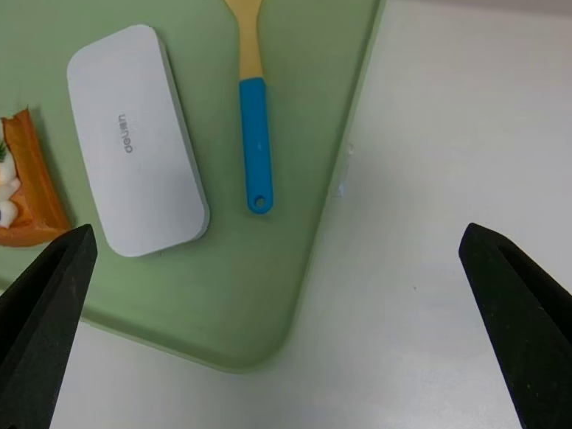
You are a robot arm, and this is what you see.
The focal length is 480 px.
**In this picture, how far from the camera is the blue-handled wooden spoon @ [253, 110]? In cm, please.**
26.7

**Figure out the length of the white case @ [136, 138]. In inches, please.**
5.1

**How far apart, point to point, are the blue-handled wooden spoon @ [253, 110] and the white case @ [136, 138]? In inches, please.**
2.6

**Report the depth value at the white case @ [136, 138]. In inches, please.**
10.5

